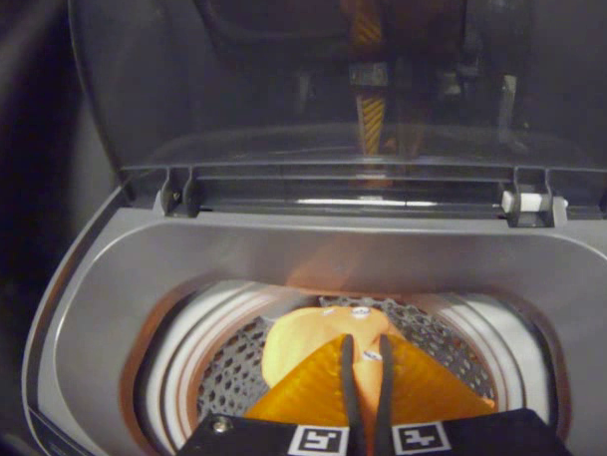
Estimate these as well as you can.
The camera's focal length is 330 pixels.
> How much more distant than the point at <399, 66> is the point at <333, 122>? Roughly is fine.
About 0.04 meters
> In this image, which is closer: the point at <418, 198> or the point at <573, 95>?
The point at <573, 95>
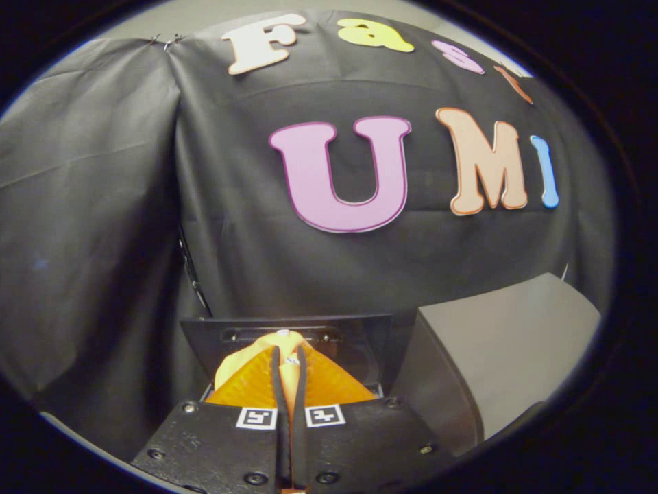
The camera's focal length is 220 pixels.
> How much more distant than the dark upright panel located at <354, 338> is the point at <417, 287>? Roughly is fine.
About 0.24 meters
> In this image, which is closer: the point at <190, 255> or the point at <368, 342>?
The point at <368, 342>
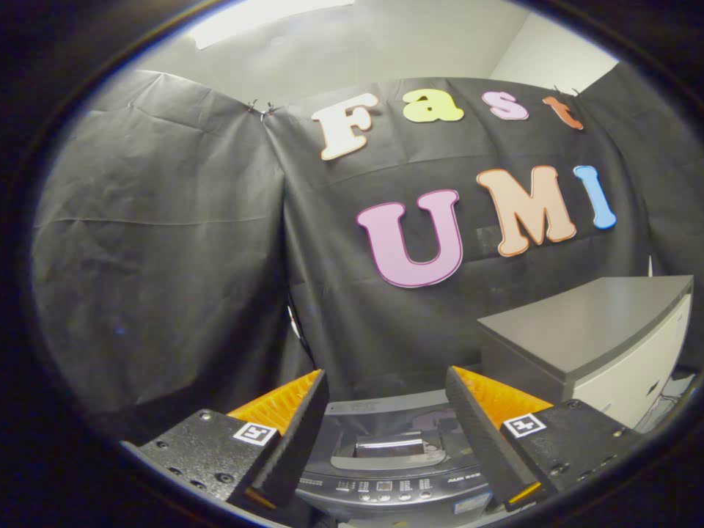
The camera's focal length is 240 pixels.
> How much more distant than the point at <452, 237> is the point at <290, 190>? Roughly is fine.
About 0.11 meters
> In this image, which is closer: the point at <414, 285> or the point at <218, 310>?
The point at <218, 310>
